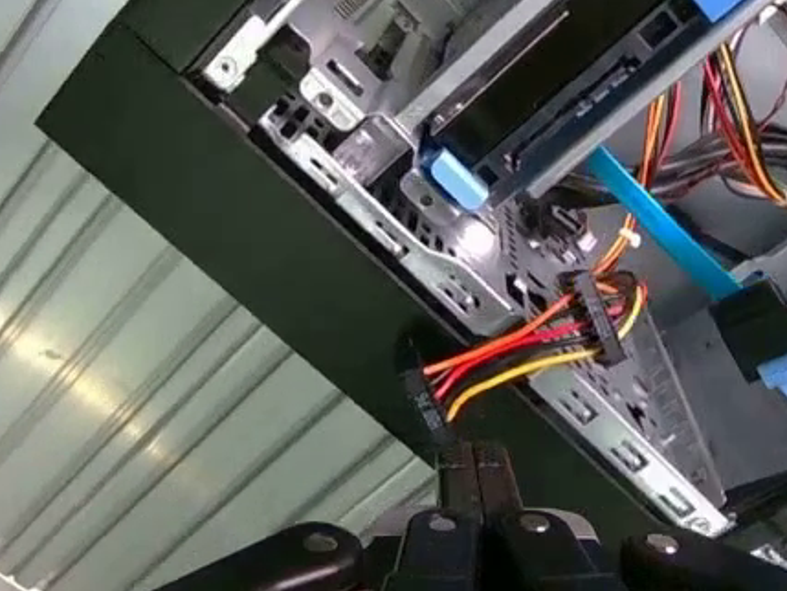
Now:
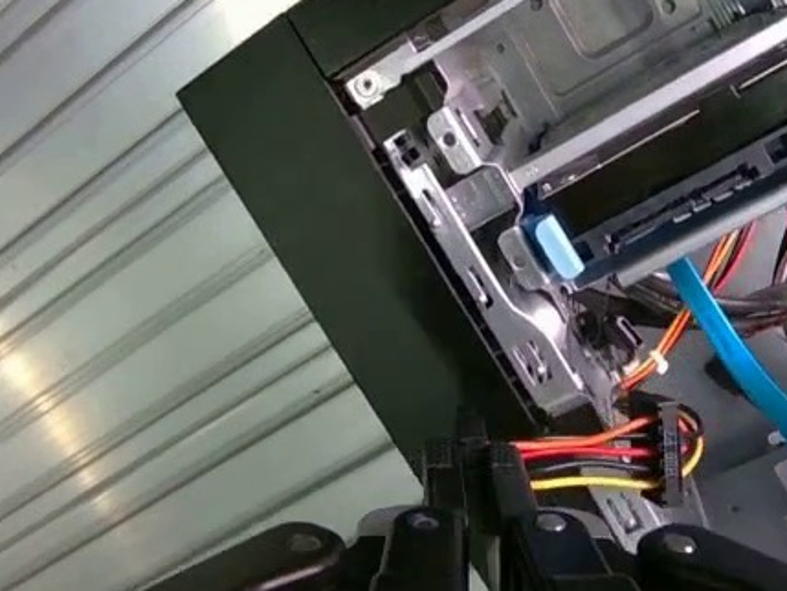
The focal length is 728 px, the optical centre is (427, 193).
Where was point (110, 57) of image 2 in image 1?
out of view
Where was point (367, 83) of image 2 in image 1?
[225, 66]
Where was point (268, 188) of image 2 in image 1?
[158, 193]
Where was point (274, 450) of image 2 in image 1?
[273, 392]
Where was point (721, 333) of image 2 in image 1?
[645, 208]
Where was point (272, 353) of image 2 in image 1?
hidden
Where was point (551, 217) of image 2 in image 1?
[445, 152]
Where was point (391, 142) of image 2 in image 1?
[266, 118]
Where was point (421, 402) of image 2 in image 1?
[364, 357]
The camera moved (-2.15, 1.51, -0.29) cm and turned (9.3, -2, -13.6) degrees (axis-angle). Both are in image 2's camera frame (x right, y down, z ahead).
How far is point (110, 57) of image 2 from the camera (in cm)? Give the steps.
Same point in image 1: out of view, so can't triangulate
Estimated depth ~ 37.0 cm
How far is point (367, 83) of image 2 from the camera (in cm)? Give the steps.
Same point in image 1: (225, 66)
Lens distortion: small
Without the rotation = (225, 66) rotated by (-9.3, 2, 13.6) degrees = (276, 145)
Parallax in x = 276 - 367 = -91 px
Pixels from centre = 276 - 427 = -151 px
Depth = (focal length * move right - pixels from centre * move ahead) / parallax = (728 * (-2.15) - (-151) * (-0.29)) / (-91) = (-1565.2 - 43.79) / (-91) = -1608.99 / (-91) = 17.7 cm
